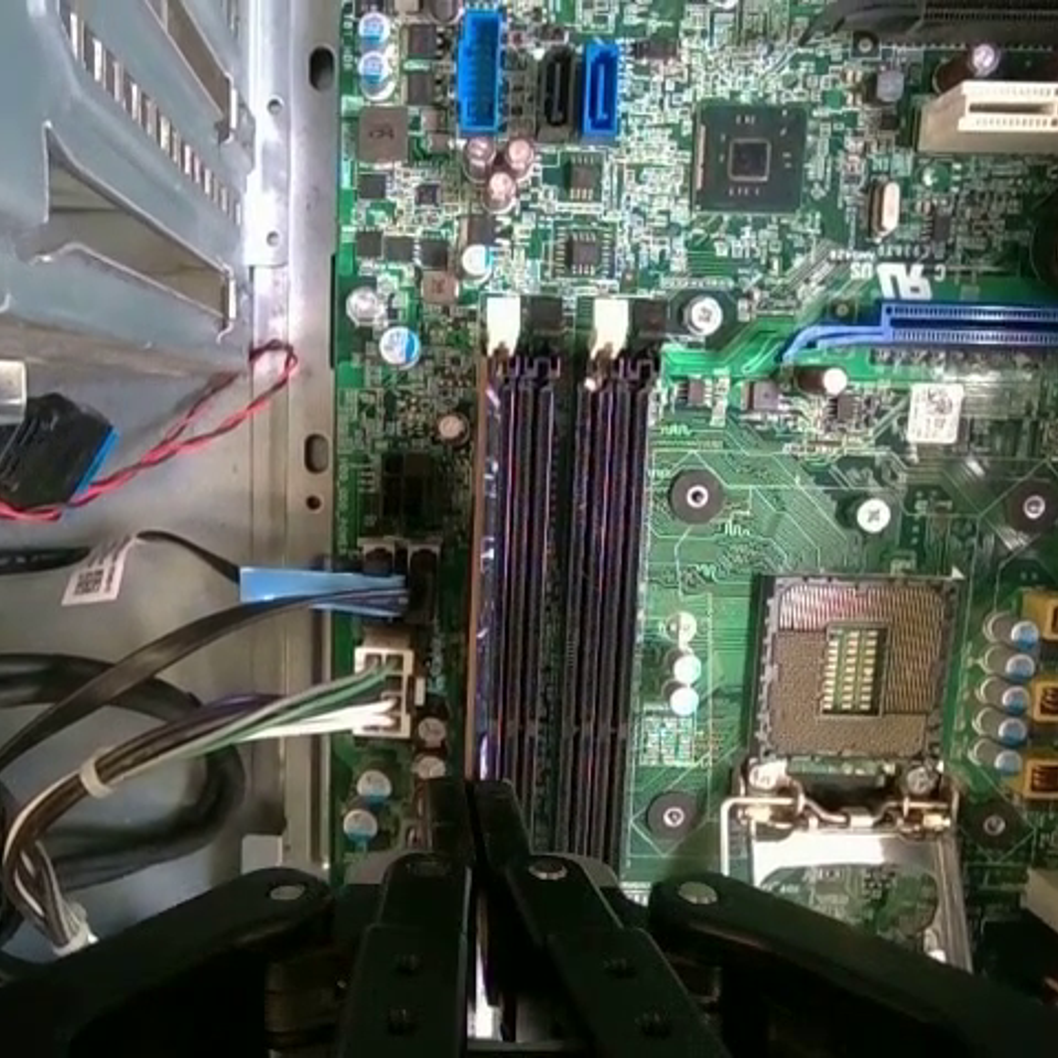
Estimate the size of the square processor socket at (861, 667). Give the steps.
Physical span ≈ 4.2 cm
Edge pixels: (762, 665), (945, 670)
Span in pixels = sqrt((945 - 762)^2 + (670 - 665)^2) = 183 px
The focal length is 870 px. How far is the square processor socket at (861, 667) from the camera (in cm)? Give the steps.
Distance = focal length * physical span / span in pixels = 870 * 4.2 / 183 = 20.0 cm
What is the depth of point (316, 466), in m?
0.20
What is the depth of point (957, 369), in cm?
18.8
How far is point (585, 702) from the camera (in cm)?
19.3
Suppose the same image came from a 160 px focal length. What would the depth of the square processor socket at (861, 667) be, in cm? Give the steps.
Distance = focal length * physical span / span in pixels = 160 * 4.2 / 183 = 3.7 cm
